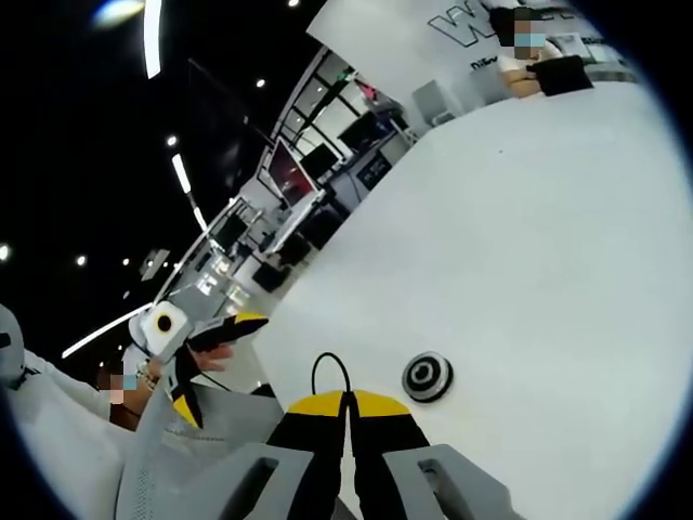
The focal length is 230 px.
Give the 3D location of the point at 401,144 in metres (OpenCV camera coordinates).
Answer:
(0.534, -1.348, 2.026)

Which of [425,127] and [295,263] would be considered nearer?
[425,127]

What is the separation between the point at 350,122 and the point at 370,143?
1.161 metres

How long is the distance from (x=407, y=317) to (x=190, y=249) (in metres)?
5.266

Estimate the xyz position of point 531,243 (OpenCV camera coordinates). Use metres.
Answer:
(0.193, -0.035, 0.185)

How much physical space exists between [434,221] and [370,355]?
9.24 inches

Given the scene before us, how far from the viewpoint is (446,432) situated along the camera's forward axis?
0.132m

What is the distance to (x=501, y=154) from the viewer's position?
0.330 meters

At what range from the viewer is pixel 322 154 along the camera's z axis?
2421mm

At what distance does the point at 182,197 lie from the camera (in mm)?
2933

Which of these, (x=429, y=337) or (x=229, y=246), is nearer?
(x=429, y=337)

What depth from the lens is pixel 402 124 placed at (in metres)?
1.931

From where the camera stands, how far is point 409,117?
1815 mm

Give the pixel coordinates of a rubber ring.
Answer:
[330,374]

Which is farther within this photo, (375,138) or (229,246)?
(229,246)

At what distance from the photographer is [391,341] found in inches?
9.56

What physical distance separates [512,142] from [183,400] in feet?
2.242

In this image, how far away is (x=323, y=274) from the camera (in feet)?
1.713
